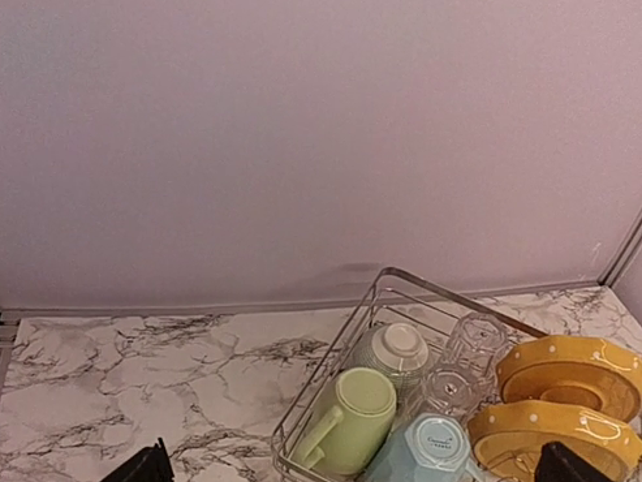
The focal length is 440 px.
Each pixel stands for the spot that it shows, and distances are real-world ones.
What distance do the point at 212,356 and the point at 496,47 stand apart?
0.53 m

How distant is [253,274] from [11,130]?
36.7cm

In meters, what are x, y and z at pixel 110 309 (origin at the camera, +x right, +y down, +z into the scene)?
(-0.297, 0.094, 0.565)

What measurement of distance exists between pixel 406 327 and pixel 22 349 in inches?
19.71

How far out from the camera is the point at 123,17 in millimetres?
365

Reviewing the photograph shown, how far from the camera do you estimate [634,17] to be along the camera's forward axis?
1.542 feet

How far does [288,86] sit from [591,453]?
477mm

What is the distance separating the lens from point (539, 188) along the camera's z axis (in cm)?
63.6

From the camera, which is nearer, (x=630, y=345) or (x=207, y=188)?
(x=207, y=188)

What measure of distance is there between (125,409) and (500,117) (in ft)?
1.96

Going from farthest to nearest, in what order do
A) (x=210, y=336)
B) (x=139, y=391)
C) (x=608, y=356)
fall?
(x=210, y=336) > (x=139, y=391) > (x=608, y=356)

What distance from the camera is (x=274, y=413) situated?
48.9cm

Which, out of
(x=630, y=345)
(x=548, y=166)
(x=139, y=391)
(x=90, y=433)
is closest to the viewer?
(x=90, y=433)

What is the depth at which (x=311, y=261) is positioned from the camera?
2.019ft

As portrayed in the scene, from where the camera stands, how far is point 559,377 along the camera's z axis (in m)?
0.41

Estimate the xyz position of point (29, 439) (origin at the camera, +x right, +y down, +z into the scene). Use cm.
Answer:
(-33.3, 22.0, 38.8)

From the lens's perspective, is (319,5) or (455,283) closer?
(319,5)

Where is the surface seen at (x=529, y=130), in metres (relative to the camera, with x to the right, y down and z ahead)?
(0.293, -0.157, 0.562)

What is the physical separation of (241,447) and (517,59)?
1.876ft

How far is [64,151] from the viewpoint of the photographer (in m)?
0.43

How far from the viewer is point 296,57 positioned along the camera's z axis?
437 mm

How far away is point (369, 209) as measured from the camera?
0.58 metres
